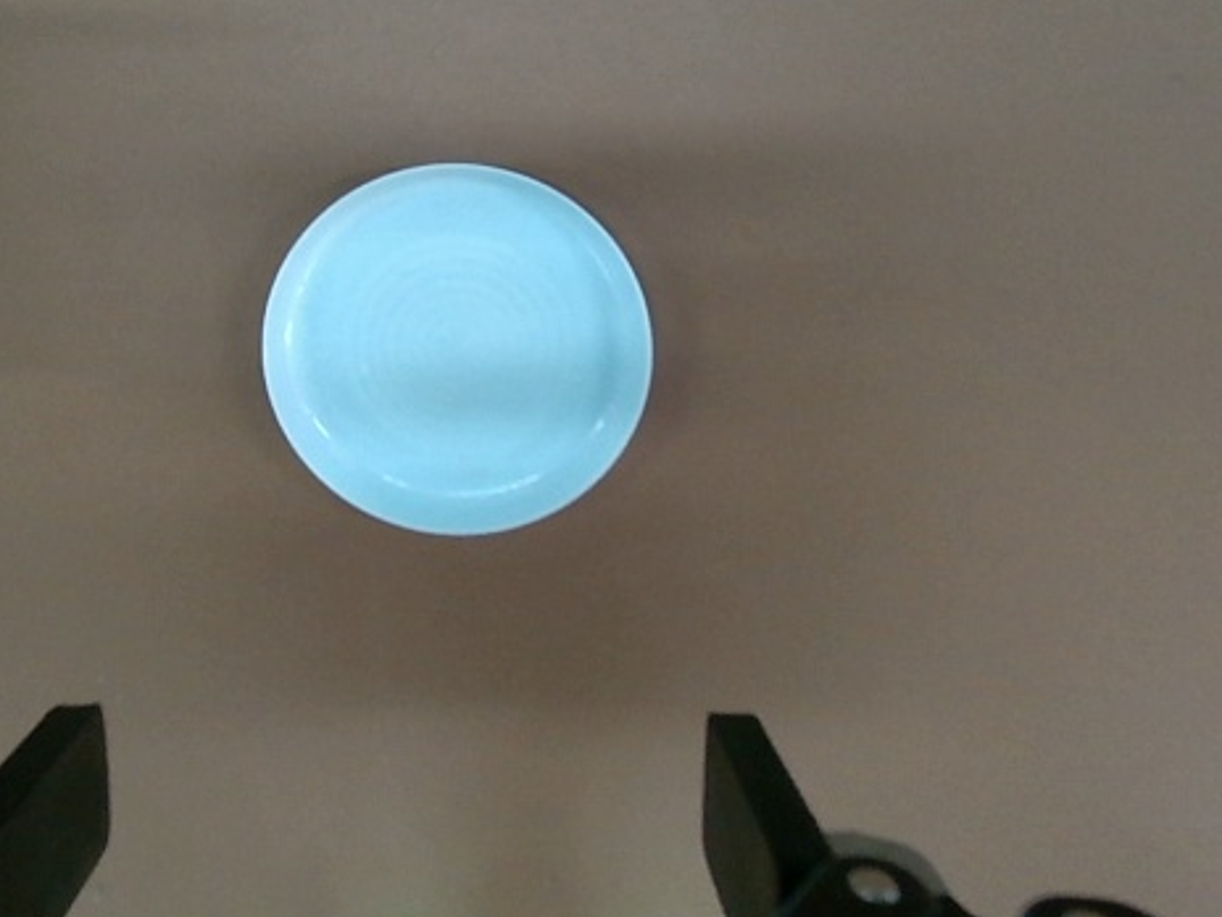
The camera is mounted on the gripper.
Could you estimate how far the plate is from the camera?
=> 49.9cm
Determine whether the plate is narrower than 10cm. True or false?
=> False
